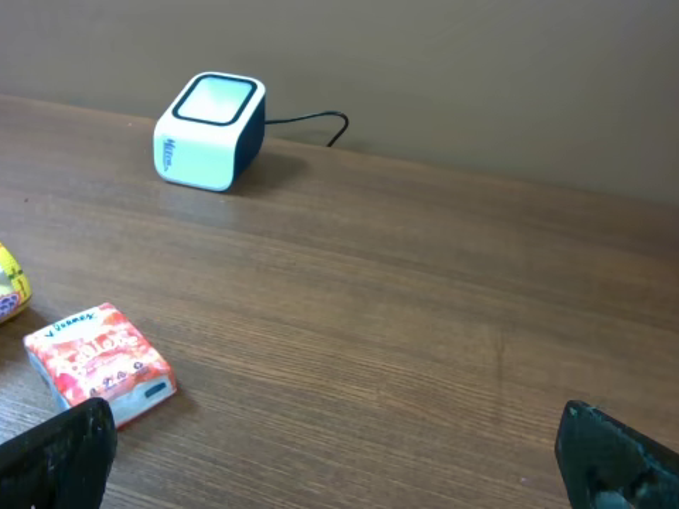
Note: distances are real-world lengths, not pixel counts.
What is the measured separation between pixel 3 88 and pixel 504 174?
73.0cm

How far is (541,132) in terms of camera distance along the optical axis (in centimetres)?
55.1

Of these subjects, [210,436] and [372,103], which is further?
[372,103]

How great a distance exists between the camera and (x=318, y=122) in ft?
1.97

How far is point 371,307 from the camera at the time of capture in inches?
13.87

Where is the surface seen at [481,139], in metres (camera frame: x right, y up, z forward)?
(0.176, 0.143, 0.570)

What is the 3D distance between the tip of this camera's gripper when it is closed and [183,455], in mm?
182

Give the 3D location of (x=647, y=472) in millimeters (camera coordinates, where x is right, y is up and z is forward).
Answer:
(46, -33, 68)

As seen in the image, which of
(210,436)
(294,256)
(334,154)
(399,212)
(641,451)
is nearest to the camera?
(641,451)

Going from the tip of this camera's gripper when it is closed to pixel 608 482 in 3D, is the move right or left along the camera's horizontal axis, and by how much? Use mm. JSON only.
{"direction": "right", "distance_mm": 47}

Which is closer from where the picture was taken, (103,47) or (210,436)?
(210,436)

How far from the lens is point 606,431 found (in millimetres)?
79

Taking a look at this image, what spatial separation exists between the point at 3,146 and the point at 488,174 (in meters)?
0.58

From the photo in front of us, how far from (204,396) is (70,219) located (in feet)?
0.80

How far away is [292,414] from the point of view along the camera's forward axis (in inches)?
10.56

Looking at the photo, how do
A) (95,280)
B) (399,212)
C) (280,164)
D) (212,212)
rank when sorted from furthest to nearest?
(280,164) > (399,212) > (212,212) > (95,280)

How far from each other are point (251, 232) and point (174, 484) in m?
0.24

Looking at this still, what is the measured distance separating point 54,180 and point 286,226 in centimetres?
25.0

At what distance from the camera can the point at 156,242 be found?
395 millimetres

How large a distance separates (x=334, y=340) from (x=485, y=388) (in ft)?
0.34

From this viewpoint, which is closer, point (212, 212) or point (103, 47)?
point (212, 212)

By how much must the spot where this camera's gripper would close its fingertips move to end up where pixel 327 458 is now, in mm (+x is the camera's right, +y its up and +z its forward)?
(-6, -76, 153)

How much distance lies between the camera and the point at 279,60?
1.863 feet

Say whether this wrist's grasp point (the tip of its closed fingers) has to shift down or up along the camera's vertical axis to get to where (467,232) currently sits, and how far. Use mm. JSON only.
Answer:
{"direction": "up", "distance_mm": 56}

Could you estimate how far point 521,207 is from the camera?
0.52 metres

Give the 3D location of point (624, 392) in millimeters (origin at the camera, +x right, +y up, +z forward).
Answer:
(191, -93, 307)

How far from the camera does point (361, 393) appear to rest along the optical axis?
0.29 meters
